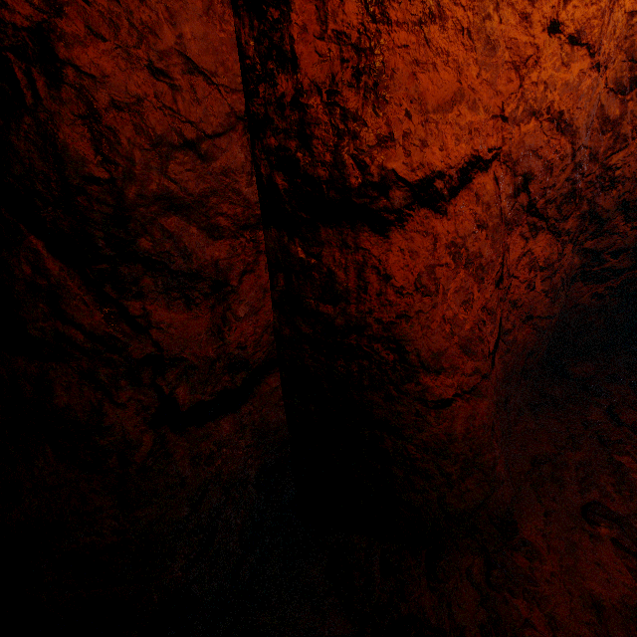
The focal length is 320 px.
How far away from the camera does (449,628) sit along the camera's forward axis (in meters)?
1.38

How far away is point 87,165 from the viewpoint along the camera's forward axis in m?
0.96

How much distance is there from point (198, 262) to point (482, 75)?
1.63 metres

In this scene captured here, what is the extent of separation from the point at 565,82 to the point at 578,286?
198 centimetres

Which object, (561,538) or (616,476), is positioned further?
(616,476)

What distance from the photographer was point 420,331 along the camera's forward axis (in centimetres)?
160

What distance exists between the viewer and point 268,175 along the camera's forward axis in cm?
136

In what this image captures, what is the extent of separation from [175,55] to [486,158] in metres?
1.51

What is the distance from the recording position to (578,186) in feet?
7.73

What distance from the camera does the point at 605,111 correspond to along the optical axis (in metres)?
2.16

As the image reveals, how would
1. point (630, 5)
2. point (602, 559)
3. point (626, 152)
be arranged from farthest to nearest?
point (626, 152)
point (630, 5)
point (602, 559)

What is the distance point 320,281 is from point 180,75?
917 millimetres

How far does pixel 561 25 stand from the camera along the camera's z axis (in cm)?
167

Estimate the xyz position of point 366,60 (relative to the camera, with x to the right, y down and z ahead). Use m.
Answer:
(0.19, -1.01, 1.24)

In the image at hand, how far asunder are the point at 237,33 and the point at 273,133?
374mm

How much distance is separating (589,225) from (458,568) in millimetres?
2759

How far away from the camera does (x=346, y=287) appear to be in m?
1.52

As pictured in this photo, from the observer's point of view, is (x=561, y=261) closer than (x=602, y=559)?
No

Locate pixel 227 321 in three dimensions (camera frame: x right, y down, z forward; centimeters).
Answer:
(-41, 2, 145)

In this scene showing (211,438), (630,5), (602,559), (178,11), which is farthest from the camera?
(630,5)

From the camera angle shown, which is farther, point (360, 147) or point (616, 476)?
point (616, 476)

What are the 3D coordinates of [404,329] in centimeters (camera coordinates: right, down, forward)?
(42, 6, 157)

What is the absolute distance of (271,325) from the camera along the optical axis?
1654mm
